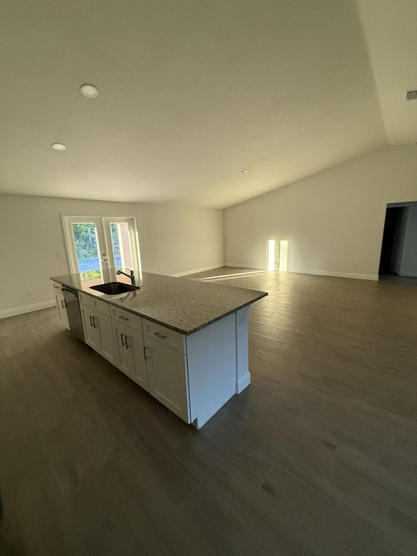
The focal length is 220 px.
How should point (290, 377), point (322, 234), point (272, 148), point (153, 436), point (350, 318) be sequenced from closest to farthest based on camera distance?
point (153, 436)
point (290, 377)
point (350, 318)
point (272, 148)
point (322, 234)

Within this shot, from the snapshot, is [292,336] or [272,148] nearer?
[292,336]

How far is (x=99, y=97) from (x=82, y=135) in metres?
0.67

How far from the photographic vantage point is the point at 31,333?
338 centimetres

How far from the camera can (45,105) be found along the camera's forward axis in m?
2.17

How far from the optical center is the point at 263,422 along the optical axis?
1.67 meters

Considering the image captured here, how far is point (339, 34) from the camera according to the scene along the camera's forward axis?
82.5 inches

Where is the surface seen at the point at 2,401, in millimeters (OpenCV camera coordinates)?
(-1878, 1131, 1991)

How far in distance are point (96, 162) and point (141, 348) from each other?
311cm

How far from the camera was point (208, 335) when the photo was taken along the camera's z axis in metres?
1.57

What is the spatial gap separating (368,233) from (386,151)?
190 cm

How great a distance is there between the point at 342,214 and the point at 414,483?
6045 millimetres

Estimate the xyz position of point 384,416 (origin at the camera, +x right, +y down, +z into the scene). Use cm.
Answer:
(136, 107, 168)

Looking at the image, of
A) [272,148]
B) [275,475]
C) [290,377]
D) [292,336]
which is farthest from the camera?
[272,148]

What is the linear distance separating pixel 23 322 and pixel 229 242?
6.68m

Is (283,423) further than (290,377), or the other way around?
(290,377)

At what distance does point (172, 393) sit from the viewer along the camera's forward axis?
161 cm

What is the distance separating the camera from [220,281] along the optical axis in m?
6.13

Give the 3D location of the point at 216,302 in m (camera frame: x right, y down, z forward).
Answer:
(0.07, 0.20, 1.79)

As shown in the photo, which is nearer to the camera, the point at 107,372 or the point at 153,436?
the point at 153,436

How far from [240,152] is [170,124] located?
166 centimetres

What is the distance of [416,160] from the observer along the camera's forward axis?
4.91 metres

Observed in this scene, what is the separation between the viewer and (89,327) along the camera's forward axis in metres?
2.59
